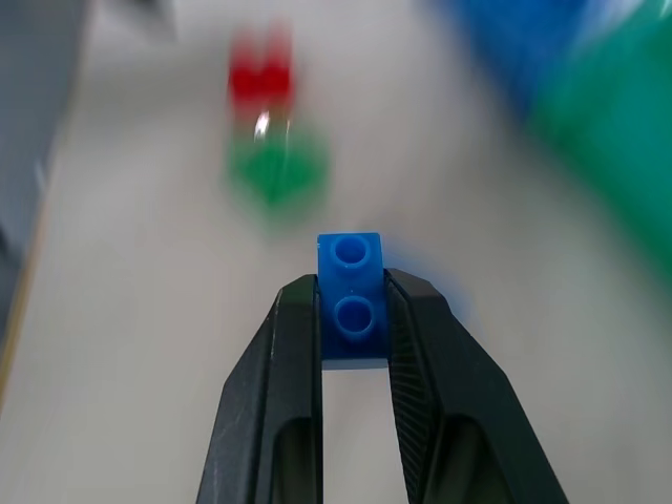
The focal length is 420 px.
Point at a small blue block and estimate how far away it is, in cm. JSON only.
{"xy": [353, 307], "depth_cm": 9.1}
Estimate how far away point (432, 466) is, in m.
0.063
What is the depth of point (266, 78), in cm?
21.4
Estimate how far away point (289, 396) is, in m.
0.060
